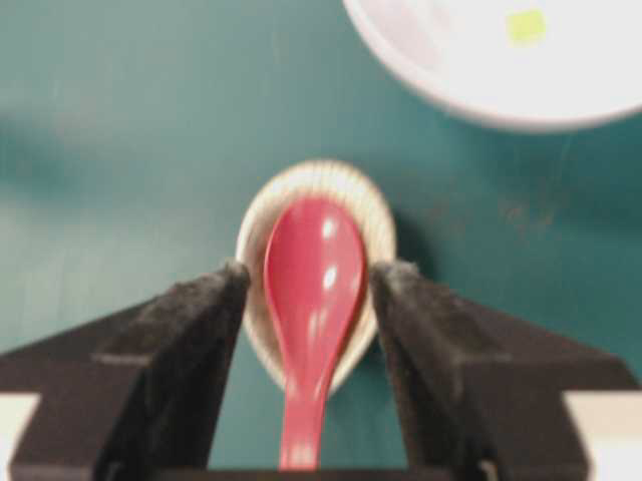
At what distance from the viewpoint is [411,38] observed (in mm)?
260

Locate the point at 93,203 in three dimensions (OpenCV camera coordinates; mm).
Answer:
(-104, -22, 305)

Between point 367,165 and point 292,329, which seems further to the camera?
point 367,165

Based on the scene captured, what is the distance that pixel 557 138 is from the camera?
10.93 inches

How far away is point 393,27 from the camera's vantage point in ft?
0.810

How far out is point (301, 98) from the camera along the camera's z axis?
0.998ft

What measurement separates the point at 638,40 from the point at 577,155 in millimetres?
50

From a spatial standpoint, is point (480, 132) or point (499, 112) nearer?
point (499, 112)

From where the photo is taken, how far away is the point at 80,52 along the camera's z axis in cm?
33.4

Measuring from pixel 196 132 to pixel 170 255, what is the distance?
61mm

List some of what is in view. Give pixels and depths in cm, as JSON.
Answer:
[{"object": "glossy red-pink soup spoon", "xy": [313, 282], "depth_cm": 25.3}, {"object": "small speckled teardrop dish", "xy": [263, 214], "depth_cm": 25.9}]

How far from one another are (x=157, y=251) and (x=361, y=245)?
9.7 centimetres

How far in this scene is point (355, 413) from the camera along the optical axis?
0.256m

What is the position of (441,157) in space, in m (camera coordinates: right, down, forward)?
(0.054, -0.040, 0.284)

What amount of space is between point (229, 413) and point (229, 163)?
0.367 ft

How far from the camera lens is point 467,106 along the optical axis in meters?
0.220

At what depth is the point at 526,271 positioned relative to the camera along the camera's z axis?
0.263 metres

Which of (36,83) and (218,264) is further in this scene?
(36,83)
